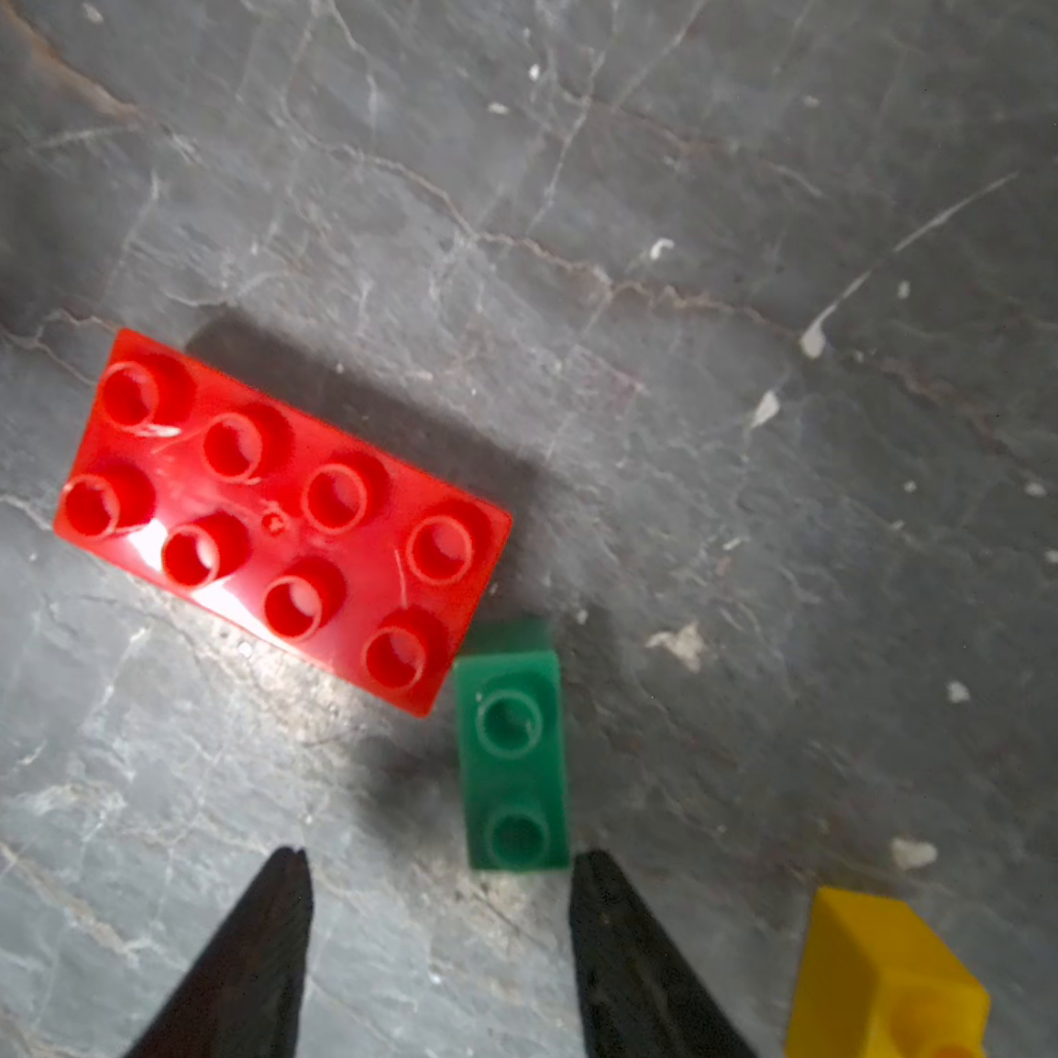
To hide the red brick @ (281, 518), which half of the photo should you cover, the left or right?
left
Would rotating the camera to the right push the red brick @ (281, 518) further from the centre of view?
yes
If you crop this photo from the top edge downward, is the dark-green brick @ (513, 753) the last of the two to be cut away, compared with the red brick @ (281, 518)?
yes
